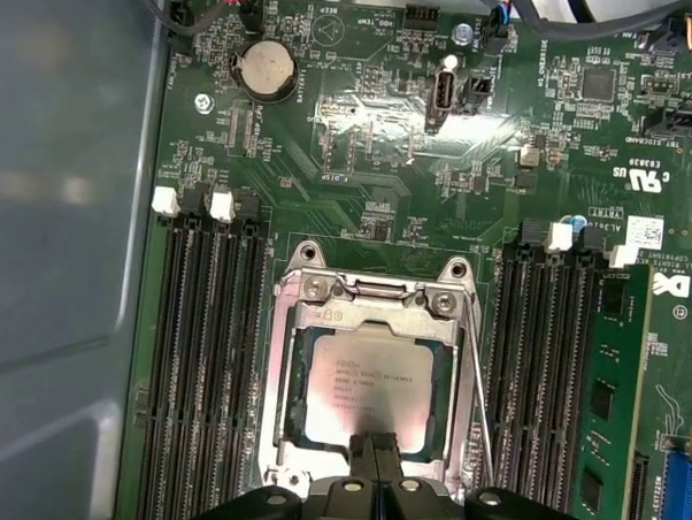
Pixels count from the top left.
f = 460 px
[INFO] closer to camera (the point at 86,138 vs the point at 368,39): The point at 86,138.
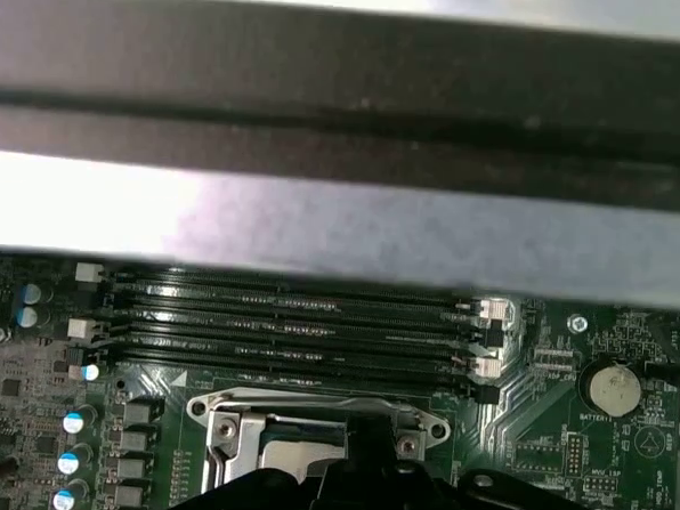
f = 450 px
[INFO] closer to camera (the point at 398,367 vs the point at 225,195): The point at 225,195.
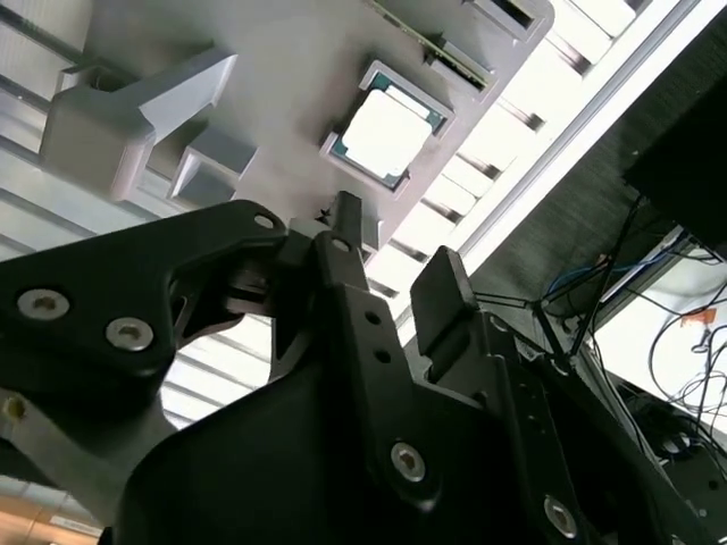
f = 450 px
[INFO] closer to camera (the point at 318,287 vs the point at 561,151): The point at 318,287.
